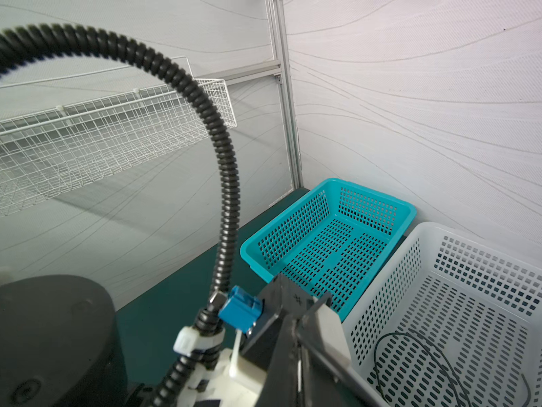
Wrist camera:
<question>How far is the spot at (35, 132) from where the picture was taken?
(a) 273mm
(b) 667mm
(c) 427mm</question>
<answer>(c) 427mm</answer>
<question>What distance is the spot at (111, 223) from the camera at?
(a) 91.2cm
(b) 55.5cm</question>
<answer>(b) 55.5cm</answer>
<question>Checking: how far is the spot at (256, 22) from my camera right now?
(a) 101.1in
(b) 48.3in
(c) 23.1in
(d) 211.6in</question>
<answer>(c) 23.1in</answer>
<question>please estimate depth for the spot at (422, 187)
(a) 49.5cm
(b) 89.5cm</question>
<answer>(a) 49.5cm</answer>
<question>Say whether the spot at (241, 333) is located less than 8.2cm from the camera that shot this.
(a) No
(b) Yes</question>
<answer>(a) No</answer>
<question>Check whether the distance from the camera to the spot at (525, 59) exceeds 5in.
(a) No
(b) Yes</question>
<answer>(b) Yes</answer>
